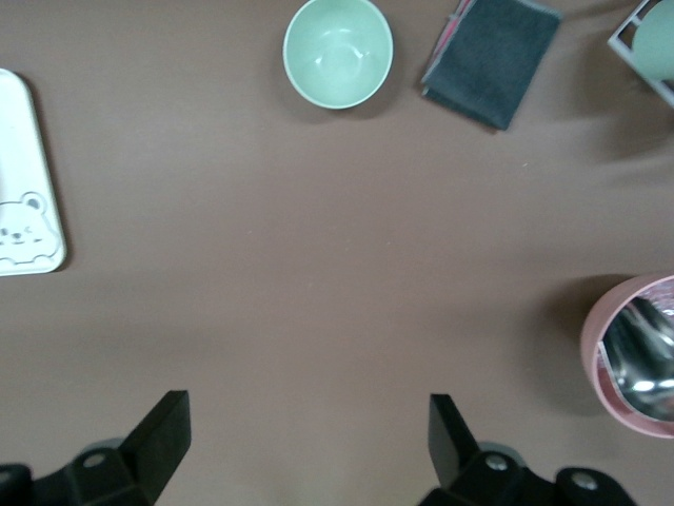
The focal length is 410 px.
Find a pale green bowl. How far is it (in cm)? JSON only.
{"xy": [338, 53], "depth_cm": 48.4}
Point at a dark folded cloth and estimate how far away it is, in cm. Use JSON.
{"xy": [493, 59], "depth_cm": 46.9}
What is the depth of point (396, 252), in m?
0.538
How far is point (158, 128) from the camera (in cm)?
52.6
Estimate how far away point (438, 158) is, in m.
0.511
